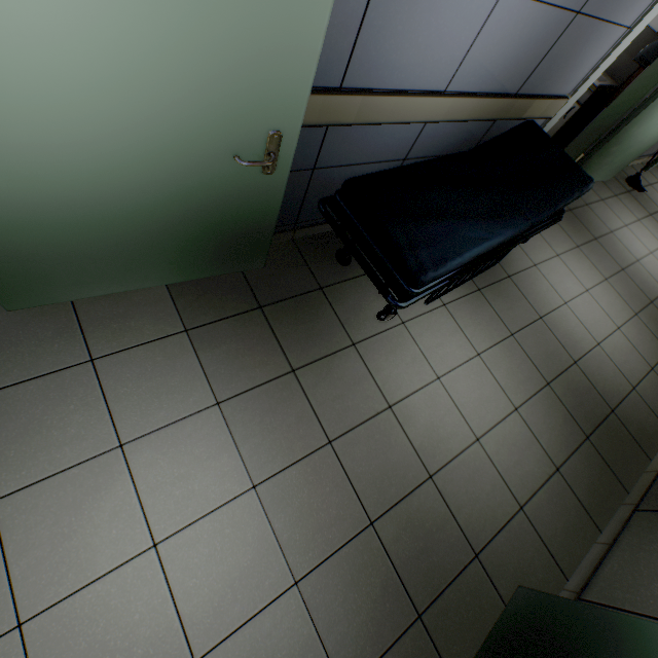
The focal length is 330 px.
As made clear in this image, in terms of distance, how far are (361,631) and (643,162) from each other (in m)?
8.73

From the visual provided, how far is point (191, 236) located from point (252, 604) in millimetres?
1869

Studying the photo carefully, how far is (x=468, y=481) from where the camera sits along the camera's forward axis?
2193 mm

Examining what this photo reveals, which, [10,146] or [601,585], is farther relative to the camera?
[601,585]

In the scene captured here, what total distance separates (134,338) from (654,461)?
415 cm

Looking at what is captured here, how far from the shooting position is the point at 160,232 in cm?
169

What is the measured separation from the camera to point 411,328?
2619 millimetres

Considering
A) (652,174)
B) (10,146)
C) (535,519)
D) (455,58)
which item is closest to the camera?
(10,146)

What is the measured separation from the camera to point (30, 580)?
1.37m

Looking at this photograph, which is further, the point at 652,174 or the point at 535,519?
the point at 652,174

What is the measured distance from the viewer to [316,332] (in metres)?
2.32

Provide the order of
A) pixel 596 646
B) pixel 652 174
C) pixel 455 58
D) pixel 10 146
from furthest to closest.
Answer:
1. pixel 652 174
2. pixel 455 58
3. pixel 596 646
4. pixel 10 146

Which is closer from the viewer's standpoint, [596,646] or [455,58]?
[596,646]

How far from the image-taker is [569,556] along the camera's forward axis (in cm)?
219

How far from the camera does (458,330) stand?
109 inches

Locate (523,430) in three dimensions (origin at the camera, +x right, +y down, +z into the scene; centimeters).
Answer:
(150, 78, 253)

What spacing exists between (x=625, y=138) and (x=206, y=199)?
5.32 meters

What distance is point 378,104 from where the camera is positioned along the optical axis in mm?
1825

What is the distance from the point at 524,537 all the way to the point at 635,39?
5714 millimetres

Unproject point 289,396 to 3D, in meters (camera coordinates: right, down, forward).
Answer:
(-0.25, 0.42, 2.06)

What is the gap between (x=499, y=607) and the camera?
6.26 ft

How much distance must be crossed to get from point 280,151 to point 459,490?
2.26 metres

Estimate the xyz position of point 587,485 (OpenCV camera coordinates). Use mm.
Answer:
(1960, 1189, 2494)
